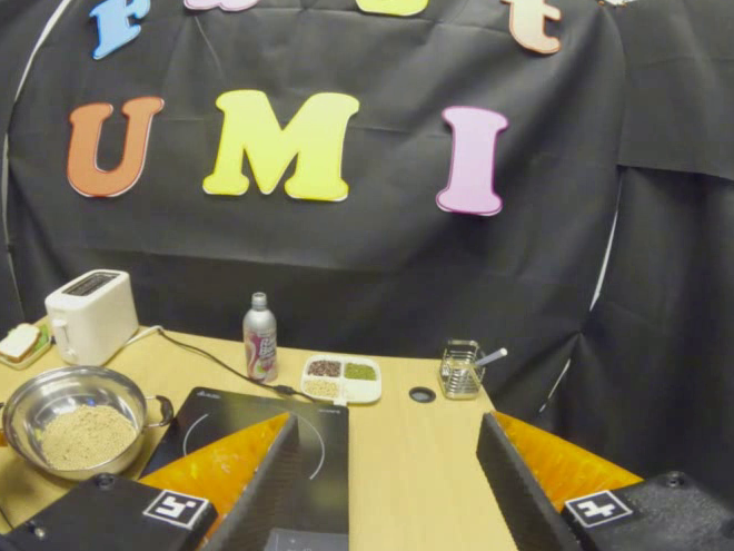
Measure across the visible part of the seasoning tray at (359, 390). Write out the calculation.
Real span ≈ 16.3 cm
Edge pixels: (301, 374), (381, 382)
Span in pixels = √((381 − 301)² + (382 − 374)²) = 80 px
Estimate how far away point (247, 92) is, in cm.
71.8
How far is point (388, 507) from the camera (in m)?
0.398
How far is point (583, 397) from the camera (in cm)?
84.8
